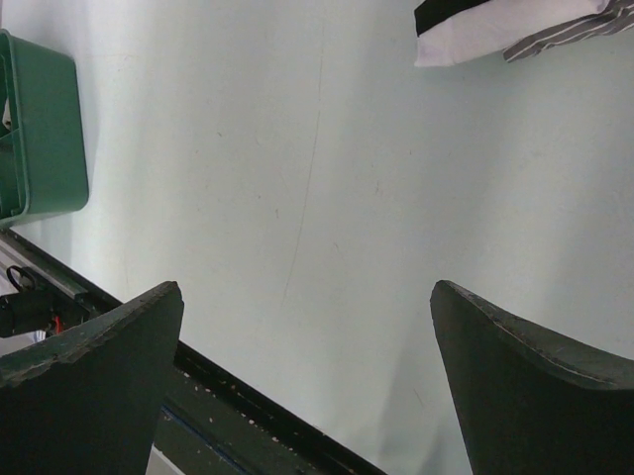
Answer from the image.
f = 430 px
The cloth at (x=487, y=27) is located 22 centimeters from the end effector's fingertips.
